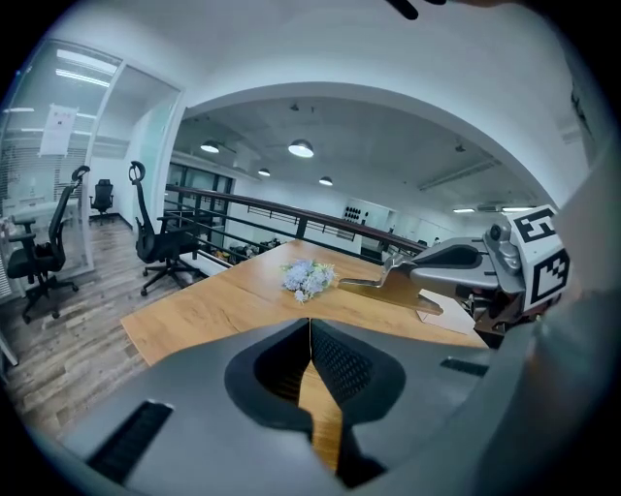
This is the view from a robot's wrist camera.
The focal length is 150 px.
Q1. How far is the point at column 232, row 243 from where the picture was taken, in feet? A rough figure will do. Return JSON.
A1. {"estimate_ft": 24}

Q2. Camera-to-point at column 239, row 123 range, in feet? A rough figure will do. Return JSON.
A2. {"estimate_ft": 11}

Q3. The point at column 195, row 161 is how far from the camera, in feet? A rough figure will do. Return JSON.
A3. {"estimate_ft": 12}

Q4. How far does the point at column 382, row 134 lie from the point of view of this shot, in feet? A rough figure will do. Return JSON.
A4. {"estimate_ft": 9}

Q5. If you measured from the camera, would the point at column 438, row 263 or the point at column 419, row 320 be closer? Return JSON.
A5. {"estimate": "point at column 438, row 263"}

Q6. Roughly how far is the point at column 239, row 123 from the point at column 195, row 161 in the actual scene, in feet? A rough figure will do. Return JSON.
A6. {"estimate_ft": 6}

